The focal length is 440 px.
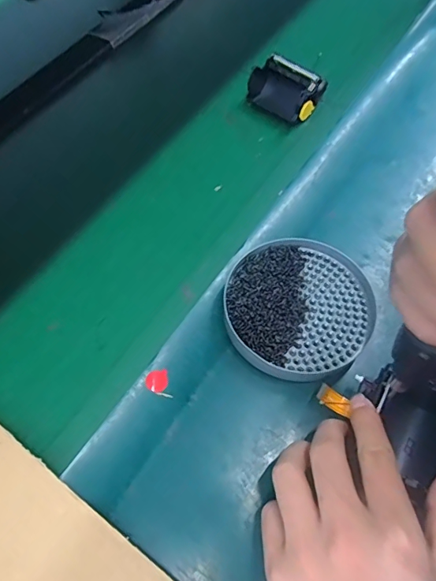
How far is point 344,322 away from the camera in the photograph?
34.4cm

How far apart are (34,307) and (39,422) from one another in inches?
4.02

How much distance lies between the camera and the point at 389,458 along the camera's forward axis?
24.8 centimetres

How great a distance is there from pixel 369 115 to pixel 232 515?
0.402 meters

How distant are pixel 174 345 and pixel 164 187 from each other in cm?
18.1

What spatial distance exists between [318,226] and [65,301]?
0.231 meters

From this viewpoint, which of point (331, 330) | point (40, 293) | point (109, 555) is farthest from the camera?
point (40, 293)

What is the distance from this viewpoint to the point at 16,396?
0.323 meters

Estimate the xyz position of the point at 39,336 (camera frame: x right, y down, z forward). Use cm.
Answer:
(-14.7, 3.7, 35.3)

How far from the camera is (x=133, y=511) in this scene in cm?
28.2

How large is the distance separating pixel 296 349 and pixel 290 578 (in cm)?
14.9

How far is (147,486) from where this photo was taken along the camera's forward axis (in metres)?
0.290

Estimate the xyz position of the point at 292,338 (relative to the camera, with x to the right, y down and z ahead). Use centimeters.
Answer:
(5.6, 3.6, 33.3)

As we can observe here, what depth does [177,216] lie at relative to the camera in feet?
1.387

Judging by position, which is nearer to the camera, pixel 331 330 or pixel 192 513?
pixel 192 513

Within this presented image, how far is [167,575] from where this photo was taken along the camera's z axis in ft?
0.849

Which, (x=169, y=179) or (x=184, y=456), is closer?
(x=184, y=456)

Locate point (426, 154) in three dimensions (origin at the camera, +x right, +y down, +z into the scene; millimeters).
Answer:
(205, -134, 449)

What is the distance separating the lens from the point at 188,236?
40.7 cm

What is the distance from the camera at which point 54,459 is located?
297 mm

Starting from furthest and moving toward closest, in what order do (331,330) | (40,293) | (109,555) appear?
(40,293) > (331,330) > (109,555)

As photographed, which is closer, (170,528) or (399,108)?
(170,528)

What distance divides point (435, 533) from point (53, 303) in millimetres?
313
